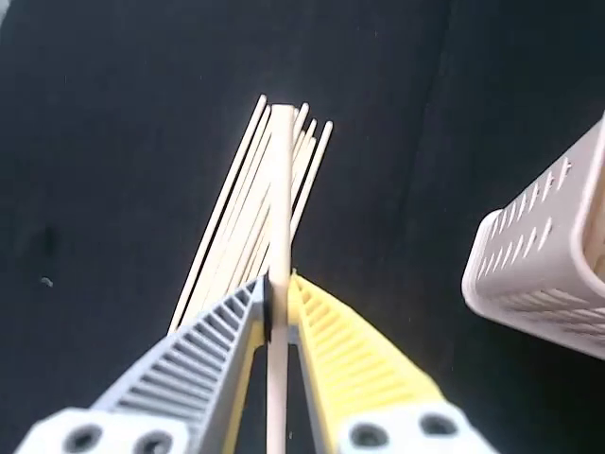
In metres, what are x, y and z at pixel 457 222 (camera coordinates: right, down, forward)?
(0.115, 0.000, 0.300)

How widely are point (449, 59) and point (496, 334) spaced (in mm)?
204

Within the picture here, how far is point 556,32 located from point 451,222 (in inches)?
6.60

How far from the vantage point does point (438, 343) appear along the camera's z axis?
28.4 cm

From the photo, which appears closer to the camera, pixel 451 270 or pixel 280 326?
pixel 280 326

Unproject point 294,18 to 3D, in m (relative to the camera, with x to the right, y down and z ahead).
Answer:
(0.002, -0.168, 0.356)

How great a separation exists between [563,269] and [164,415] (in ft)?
0.455

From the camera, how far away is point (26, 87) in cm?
38.2

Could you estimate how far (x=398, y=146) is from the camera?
32.0cm

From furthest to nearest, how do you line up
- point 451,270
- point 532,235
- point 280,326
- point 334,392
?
1. point 451,270
2. point 532,235
3. point 280,326
4. point 334,392

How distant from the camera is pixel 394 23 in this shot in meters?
0.342

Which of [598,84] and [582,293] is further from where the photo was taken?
[598,84]

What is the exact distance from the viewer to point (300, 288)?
0.129 metres

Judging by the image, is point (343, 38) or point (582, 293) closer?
point (582, 293)

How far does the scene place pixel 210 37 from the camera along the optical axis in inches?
14.35

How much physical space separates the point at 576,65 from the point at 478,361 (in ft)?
0.738

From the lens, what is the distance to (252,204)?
1.063 feet

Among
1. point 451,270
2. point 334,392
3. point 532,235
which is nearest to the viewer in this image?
point 334,392

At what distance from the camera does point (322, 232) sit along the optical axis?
31.2cm

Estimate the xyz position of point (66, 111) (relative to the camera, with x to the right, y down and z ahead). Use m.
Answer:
(-0.193, -0.095, 0.370)

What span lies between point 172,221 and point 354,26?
0.212 meters

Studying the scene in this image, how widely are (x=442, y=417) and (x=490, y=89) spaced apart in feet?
0.990

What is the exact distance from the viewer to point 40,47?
1.277 ft
